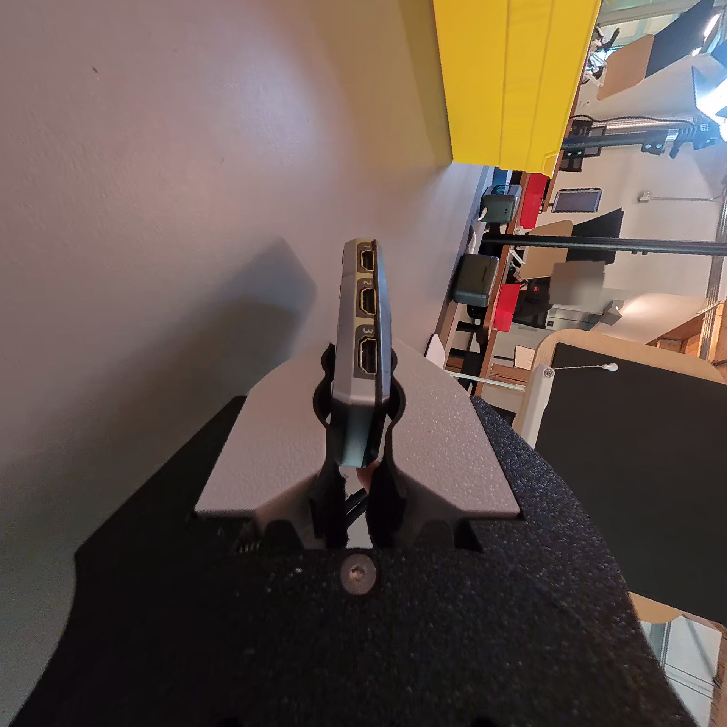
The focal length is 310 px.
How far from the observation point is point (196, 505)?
2.51 inches

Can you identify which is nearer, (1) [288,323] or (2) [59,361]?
(2) [59,361]

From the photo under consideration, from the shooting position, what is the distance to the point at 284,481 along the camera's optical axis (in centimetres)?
6.9

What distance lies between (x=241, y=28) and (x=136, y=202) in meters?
0.07

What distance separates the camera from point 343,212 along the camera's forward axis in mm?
175

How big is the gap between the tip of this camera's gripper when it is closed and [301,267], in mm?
50

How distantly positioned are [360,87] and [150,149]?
0.13 m

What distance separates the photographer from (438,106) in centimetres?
26.5

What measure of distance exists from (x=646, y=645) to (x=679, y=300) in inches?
223.09

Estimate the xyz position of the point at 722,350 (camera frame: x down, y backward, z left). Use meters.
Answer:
(-0.157, -3.662, -4.308)

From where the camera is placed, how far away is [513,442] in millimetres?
80

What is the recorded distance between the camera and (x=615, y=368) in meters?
0.41

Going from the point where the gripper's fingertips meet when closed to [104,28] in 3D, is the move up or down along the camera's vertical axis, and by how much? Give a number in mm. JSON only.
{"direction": "up", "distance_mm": 69}

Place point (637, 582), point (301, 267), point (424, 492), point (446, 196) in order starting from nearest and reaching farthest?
1. point (424, 492)
2. point (301, 267)
3. point (446, 196)
4. point (637, 582)

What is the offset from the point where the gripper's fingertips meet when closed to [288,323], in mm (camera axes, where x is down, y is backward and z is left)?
(-12, -9, 36)

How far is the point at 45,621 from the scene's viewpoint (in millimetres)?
88

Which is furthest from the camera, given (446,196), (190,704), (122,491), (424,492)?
(446,196)

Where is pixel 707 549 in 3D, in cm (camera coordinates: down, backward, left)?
(23.0, -37.7, -42.5)

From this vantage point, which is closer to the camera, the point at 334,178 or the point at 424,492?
the point at 424,492

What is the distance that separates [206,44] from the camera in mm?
91

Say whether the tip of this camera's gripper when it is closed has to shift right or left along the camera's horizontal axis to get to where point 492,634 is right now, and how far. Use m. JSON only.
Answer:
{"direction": "right", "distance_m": 0.020}

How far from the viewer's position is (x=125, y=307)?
0.287ft

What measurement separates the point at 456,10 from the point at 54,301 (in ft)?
0.97

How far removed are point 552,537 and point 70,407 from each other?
0.12m

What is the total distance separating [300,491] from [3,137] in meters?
0.09

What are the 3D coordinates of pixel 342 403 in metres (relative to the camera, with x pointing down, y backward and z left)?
(0.012, -0.090, 0.006)
